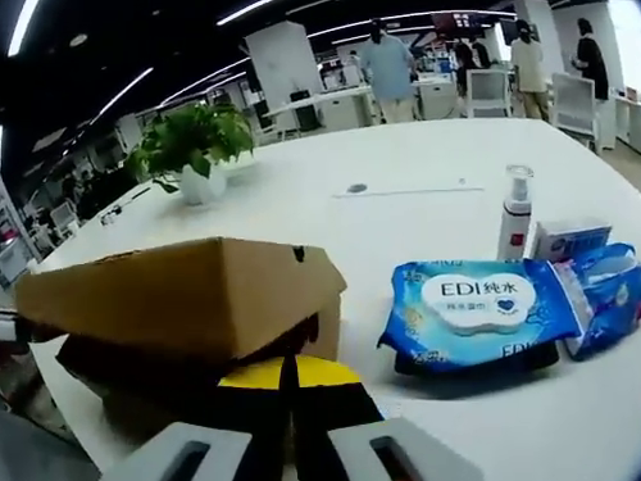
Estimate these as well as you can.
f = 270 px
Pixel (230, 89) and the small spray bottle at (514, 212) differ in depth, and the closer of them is the small spray bottle at (514, 212).
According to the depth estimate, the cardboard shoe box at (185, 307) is 8.1 cm from the camera.
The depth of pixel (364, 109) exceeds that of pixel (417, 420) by 295.5 cm.
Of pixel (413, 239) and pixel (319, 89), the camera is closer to pixel (413, 239).
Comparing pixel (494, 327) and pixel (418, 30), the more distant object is pixel (418, 30).
